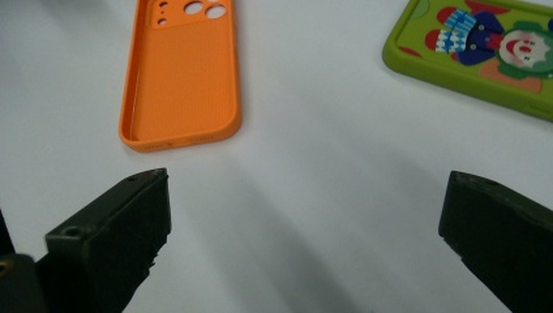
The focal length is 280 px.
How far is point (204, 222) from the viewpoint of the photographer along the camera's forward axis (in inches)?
6.05

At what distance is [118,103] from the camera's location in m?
0.198

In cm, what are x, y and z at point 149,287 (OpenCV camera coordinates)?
(-6.4, 6.7, 14.3)

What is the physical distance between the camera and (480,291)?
0.405ft

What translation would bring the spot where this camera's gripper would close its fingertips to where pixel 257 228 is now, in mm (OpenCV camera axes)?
(-19, 31, 36)

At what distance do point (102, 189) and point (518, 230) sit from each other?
7.59 inches

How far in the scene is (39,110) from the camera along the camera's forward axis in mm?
206

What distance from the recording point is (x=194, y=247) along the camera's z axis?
5.85 inches

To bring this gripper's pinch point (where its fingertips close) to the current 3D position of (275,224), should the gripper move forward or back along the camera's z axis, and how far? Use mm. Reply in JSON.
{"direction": "forward", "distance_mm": 35}

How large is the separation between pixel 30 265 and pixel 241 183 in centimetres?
11.3

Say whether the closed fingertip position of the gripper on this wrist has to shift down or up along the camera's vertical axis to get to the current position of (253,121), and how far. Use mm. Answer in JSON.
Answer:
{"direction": "up", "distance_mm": 28}

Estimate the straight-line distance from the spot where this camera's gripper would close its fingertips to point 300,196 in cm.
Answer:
4.3

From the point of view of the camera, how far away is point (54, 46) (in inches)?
9.24

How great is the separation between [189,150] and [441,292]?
15.0 centimetres

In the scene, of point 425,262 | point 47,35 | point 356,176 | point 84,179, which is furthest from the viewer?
point 47,35

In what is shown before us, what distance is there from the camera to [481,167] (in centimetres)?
14.7

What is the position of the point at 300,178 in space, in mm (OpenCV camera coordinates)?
(14, 12, 157)

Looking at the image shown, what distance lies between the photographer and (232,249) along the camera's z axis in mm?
145

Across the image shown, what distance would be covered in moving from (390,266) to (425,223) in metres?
0.028

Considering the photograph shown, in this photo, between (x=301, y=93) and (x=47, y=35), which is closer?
(x=301, y=93)

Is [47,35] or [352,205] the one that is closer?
[352,205]

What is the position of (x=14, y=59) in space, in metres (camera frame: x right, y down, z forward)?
(-0.217, -0.081, 0.235)

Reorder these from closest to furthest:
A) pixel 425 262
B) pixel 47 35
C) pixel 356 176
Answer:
pixel 425 262 < pixel 356 176 < pixel 47 35

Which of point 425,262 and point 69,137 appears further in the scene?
point 69,137

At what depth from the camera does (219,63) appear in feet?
0.652

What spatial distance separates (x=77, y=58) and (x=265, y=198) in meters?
0.196
